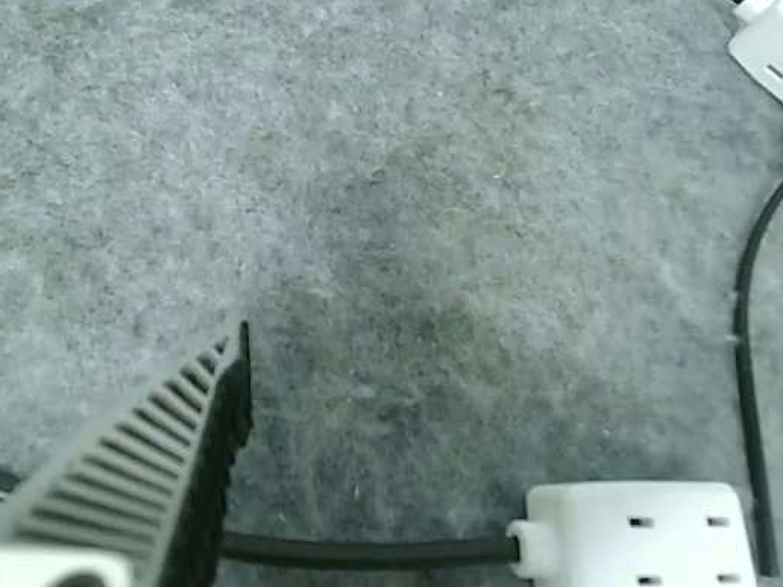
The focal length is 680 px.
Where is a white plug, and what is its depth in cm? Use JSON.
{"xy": [612, 536], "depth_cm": 14.9}
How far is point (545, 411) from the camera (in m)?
0.179
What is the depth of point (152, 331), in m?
0.162
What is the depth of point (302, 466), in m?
0.159
